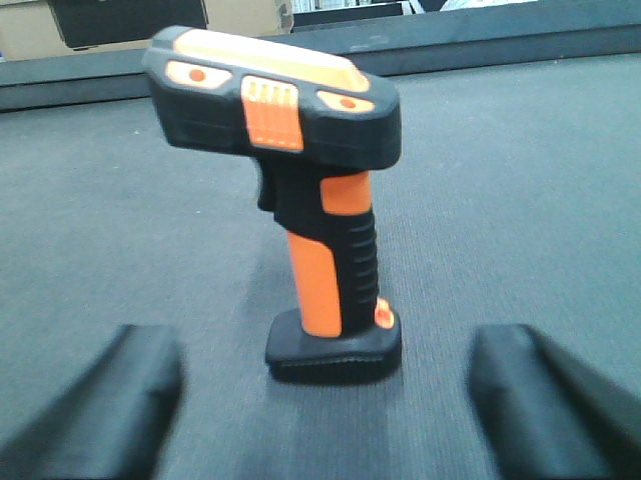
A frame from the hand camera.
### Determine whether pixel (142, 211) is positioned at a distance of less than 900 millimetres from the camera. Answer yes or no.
yes

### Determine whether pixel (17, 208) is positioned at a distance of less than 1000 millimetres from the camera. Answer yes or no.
yes

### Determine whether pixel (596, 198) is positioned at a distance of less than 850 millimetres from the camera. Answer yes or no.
yes

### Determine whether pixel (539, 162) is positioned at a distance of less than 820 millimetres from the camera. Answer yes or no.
yes

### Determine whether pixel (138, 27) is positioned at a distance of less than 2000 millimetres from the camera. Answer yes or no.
yes

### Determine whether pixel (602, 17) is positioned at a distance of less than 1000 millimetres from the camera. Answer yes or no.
yes

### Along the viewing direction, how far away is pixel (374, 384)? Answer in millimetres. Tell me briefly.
About 273 millimetres.

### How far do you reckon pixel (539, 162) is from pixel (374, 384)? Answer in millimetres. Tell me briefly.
It comes to 301 millimetres.

